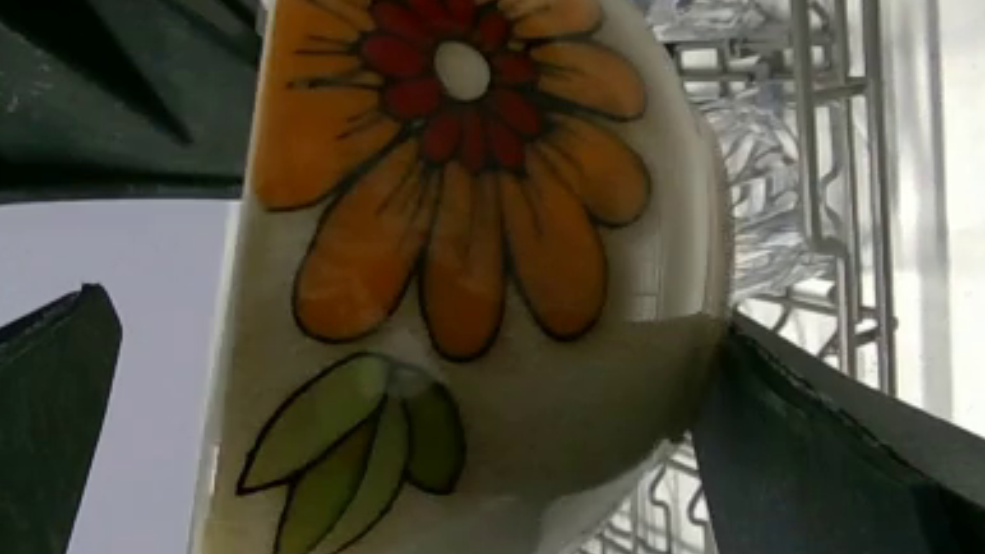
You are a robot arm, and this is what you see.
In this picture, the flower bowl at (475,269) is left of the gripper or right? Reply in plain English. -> In the photo, the flower bowl at (475,269) is found to the right of the gripper.
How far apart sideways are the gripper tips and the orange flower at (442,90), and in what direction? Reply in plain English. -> Taken left-right from the claw, the orange flower at (442,90) is located 7 mm right.
